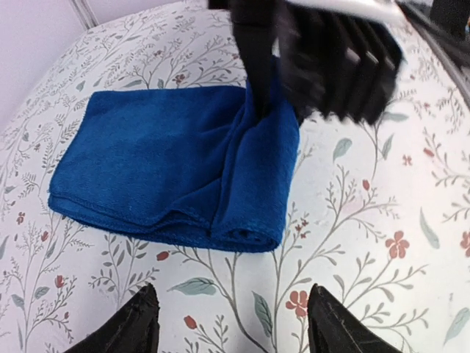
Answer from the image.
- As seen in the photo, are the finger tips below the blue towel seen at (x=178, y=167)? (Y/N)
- Y
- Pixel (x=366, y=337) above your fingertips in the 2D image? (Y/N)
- N
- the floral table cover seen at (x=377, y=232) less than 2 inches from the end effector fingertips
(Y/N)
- N
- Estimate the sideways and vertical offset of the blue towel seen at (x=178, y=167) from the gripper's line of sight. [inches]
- 1.6 inches to the left; 0.5 inches up
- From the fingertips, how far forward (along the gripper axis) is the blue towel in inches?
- 4.1 inches
